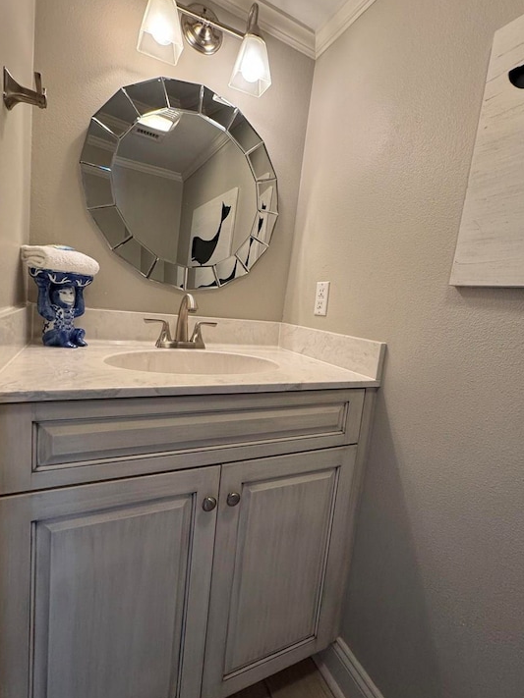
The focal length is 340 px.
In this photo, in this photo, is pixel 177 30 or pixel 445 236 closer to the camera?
pixel 445 236

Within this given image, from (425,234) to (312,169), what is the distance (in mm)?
672

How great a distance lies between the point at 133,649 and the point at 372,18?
185 cm

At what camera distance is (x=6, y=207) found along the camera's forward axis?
798 mm

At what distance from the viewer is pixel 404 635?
0.89 meters

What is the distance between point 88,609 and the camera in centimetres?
71

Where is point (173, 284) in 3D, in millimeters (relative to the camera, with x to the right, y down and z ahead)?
(-323, -240, 1273)

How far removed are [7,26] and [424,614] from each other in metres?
1.62

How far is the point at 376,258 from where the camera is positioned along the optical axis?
1018 millimetres

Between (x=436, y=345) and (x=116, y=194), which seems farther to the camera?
(x=116, y=194)

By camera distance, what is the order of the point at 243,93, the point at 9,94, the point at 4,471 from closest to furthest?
the point at 4,471 → the point at 9,94 → the point at 243,93

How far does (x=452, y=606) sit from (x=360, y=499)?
13.1 inches

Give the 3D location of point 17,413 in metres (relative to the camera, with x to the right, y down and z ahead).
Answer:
(-0.41, 0.11, 0.60)

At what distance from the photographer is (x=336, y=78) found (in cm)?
123

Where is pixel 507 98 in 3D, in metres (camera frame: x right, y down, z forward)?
(0.51, -0.52, 0.69)

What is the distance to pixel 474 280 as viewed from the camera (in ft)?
2.40

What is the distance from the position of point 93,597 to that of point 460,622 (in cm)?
79

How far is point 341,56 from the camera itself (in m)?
1.20

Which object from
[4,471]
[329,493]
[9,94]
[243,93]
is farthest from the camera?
[243,93]

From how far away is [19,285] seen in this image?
38.1 inches

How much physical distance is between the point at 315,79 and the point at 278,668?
80.4 inches

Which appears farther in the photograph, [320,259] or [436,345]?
[320,259]

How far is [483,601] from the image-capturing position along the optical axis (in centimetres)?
71
